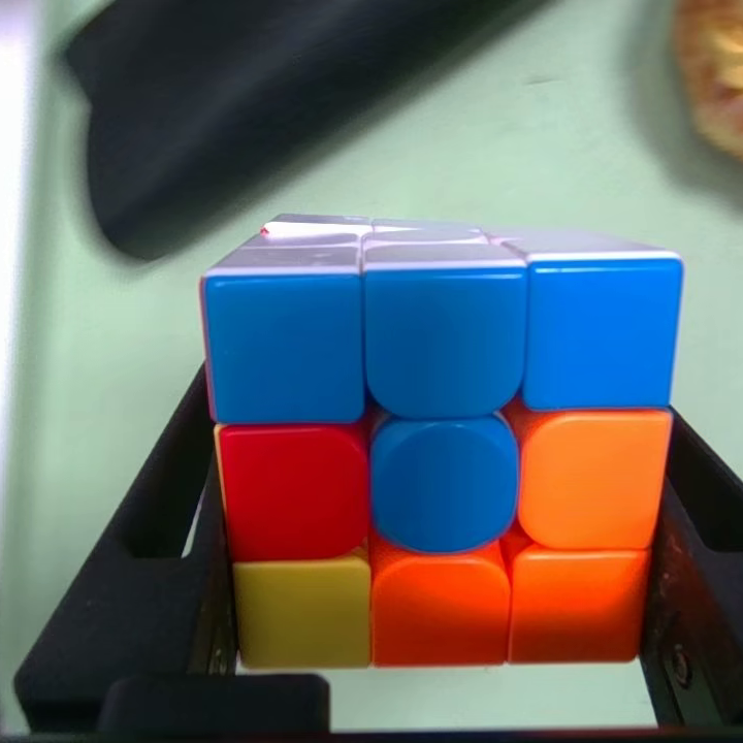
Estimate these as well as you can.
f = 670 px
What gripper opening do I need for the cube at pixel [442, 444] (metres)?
0.019 metres

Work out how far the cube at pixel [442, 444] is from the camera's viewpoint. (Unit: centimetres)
8.7 centimetres

